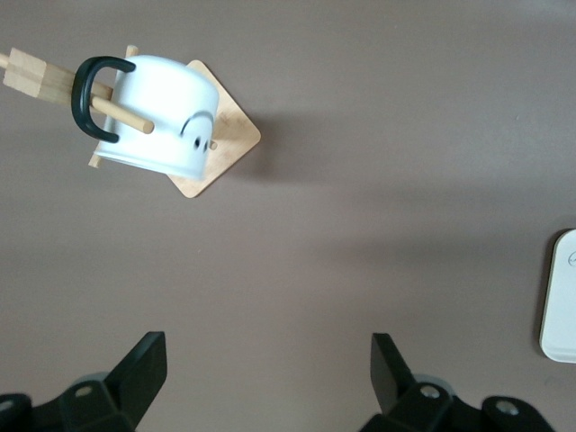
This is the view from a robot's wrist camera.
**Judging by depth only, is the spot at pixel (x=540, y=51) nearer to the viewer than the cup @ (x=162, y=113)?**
nope

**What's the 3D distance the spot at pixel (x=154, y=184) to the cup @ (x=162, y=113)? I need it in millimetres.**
approx 333 mm

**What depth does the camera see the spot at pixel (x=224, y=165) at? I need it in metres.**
Maybe 0.562 m.

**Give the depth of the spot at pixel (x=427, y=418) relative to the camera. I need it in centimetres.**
I'd say 9.3 cm.

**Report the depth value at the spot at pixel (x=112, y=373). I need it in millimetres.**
Close to 117 mm.

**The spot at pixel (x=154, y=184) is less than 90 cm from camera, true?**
yep

